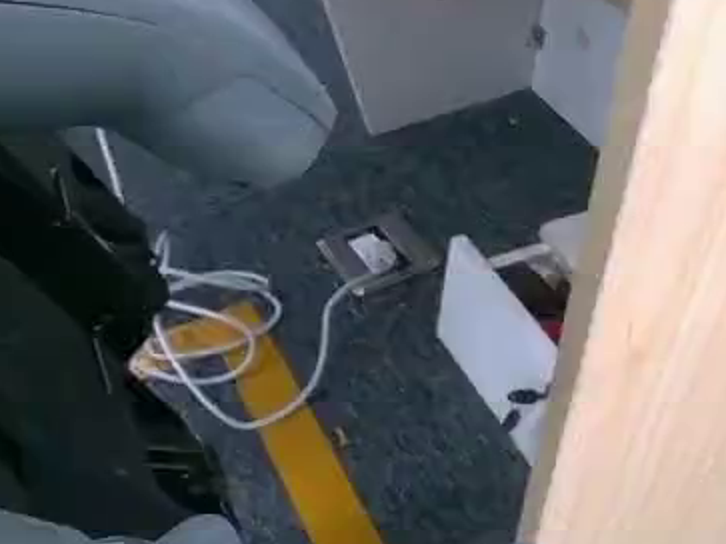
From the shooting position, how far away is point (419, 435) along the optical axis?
3.010 feet

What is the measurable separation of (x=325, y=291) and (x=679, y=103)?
82.4cm

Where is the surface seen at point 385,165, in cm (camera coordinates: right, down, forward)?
(3.0, -15.3, 127.7)

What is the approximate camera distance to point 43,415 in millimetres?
284

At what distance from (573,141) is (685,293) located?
1.053 m

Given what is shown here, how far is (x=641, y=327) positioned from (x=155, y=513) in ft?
0.658

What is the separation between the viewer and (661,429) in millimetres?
407

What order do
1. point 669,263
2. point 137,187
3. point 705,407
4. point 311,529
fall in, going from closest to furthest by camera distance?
1. point 669,263
2. point 705,407
3. point 311,529
4. point 137,187

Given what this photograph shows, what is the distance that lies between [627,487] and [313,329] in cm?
61.4

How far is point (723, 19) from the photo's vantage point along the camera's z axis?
9.63 inches

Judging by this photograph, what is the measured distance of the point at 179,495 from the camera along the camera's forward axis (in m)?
0.365

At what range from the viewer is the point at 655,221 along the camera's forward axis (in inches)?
11.51

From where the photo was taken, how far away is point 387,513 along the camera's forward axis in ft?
2.766

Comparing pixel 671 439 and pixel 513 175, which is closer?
pixel 671 439

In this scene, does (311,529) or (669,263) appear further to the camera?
(311,529)

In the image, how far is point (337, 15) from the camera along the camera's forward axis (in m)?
1.181

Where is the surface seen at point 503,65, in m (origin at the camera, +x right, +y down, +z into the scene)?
(0.214, -0.317, 1.374)

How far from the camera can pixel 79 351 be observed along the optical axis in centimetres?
34.1

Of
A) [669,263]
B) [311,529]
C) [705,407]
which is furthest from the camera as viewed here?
[311,529]

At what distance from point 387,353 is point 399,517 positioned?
0.221 m

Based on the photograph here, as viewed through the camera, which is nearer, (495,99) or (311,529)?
(311,529)

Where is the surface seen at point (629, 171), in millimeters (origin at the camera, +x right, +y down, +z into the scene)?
(81, -30, 270)

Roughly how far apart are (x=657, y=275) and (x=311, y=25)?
1310 mm
